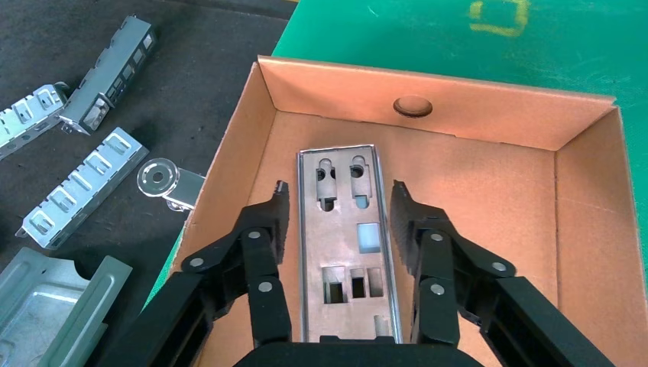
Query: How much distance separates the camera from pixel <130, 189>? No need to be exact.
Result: 31 cm
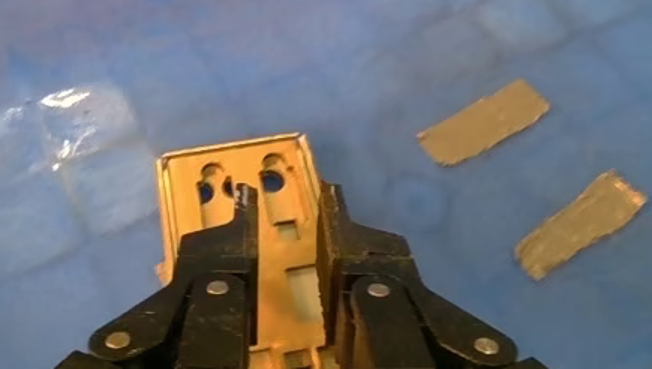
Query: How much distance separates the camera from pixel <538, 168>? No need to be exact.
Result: 23 cm
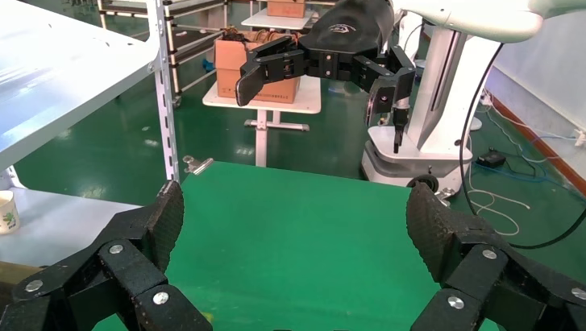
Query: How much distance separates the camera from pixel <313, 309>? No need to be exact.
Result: 53 cm
